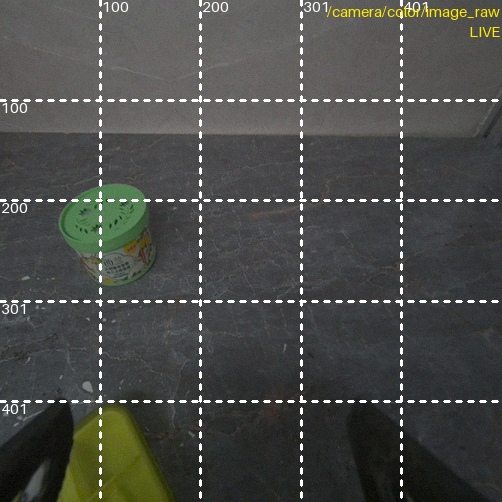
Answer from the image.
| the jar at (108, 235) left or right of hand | left |
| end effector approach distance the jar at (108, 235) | 0.127 meters |
